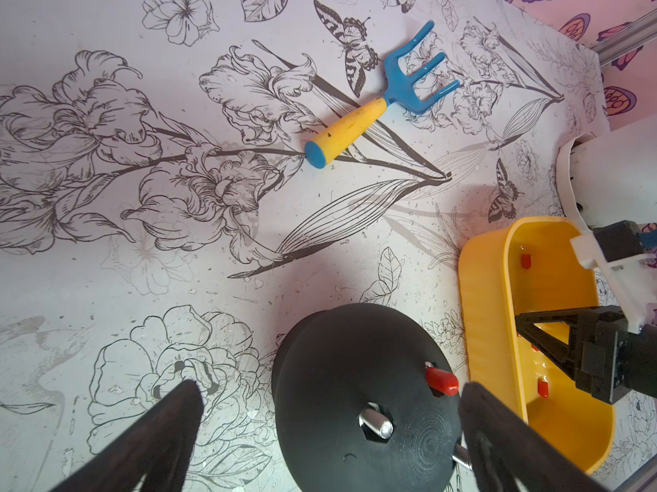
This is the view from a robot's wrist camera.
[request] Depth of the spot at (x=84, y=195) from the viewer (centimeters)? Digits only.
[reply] 18.3
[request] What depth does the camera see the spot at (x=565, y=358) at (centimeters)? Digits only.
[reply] 28.1
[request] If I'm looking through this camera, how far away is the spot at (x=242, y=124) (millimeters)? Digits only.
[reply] 232
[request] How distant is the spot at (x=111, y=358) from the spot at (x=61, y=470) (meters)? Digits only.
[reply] 0.061
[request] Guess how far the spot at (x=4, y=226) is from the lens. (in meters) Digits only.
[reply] 0.166
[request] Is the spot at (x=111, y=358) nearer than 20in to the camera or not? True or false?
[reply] True.
